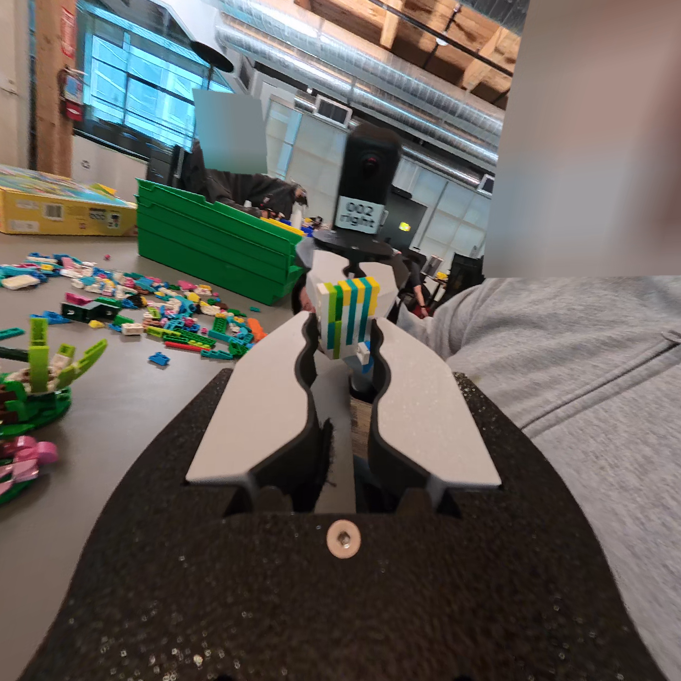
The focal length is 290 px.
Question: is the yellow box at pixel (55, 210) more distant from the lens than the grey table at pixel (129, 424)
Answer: Yes

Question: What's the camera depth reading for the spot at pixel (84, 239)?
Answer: About 502 mm from the camera.

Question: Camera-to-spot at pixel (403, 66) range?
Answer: Around 3741 mm.

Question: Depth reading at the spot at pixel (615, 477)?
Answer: Maybe 130 mm.

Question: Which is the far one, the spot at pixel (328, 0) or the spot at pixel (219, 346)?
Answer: The spot at pixel (328, 0) is further.

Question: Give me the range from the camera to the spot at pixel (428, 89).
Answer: Estimated at 3807 mm.

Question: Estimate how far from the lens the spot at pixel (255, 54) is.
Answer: The camera is 4320 mm from the spot at pixel (255, 54).

